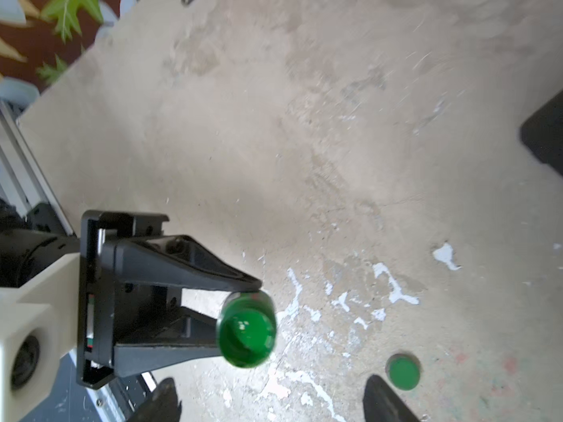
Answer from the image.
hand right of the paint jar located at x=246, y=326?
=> yes
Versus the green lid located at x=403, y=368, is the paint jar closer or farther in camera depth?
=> closer
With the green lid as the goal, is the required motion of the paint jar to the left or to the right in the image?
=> right
